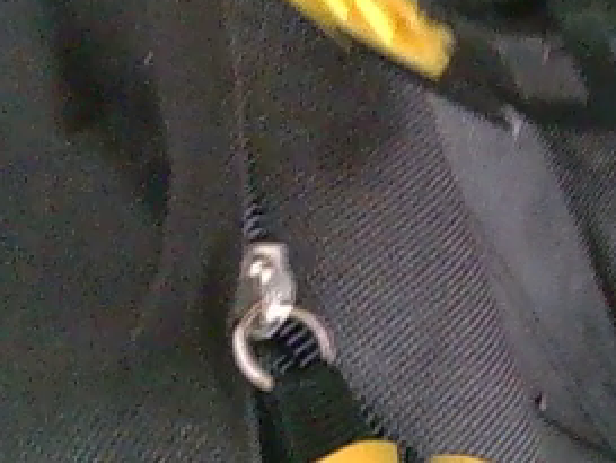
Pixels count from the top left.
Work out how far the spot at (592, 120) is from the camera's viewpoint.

9.8 cm.

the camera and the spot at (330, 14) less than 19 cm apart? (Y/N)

Y.

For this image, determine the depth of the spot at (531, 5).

8.9 cm.

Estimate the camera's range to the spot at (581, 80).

9.1 cm.

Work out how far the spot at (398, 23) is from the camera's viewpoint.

11.2 cm.

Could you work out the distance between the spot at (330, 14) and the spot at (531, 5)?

4.5 cm.

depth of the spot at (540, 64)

9.2 cm.

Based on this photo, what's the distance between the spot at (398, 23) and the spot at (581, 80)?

2.9 cm.

